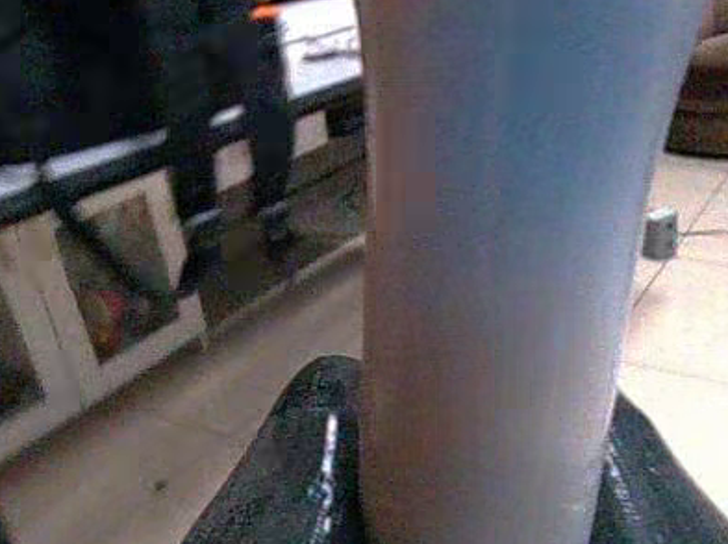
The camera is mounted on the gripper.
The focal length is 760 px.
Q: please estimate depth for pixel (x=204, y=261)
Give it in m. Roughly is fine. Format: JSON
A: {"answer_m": 0.67}
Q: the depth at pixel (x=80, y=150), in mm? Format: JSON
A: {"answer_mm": 664}
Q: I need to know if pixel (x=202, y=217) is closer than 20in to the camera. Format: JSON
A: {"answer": false}
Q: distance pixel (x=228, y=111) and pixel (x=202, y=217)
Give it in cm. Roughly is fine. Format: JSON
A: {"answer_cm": 9}
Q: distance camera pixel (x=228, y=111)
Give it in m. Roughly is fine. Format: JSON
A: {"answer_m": 0.66}
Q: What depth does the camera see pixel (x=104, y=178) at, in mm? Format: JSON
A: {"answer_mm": 640}
